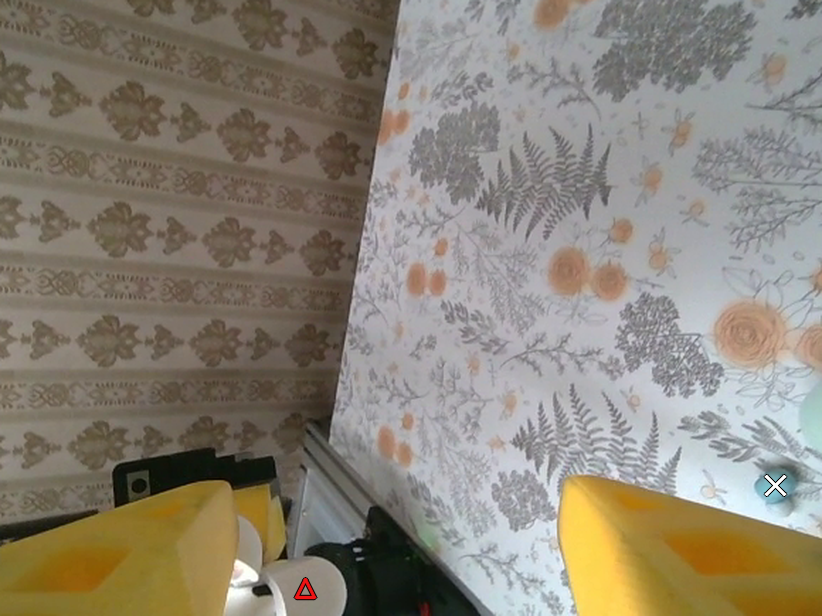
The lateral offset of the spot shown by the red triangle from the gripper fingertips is 24 millimetres left.
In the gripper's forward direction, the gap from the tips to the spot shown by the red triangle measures 30 millimetres.
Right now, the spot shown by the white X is 315 millimetres from the gripper tips.
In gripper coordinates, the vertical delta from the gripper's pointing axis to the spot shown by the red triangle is 61 millimetres down.
